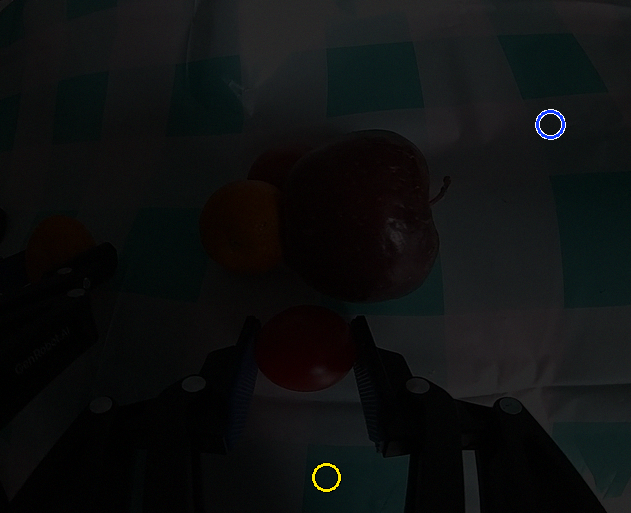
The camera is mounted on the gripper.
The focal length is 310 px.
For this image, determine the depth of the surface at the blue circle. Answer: About 10.6 cm
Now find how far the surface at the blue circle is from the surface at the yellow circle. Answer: About 17.7 cm
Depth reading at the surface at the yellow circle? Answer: About 9.6 cm
